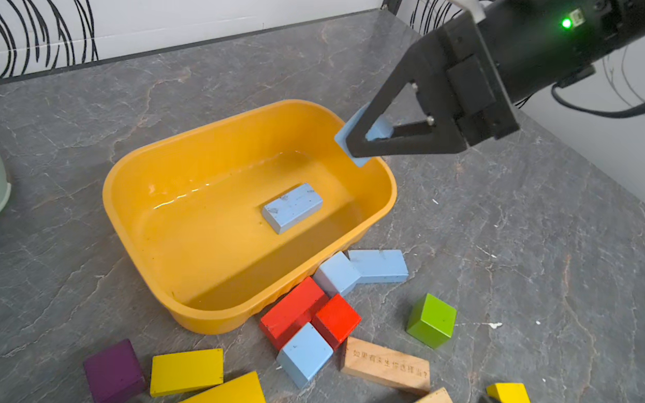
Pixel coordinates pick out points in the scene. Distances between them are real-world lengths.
How far is it from the point at (524, 292) over to the point at (356, 297)?
Answer:
approximately 20.3 cm
Compute the depth of the point at (184, 349) in camera coordinates.
Answer:
approximately 26.8 cm
Distance of the point at (356, 297) from the lens?
Answer:
approximately 33.7 cm
Could you work out the distance between the point at (145, 229) and the point at (15, 252)?
Answer:
approximately 9.8 cm
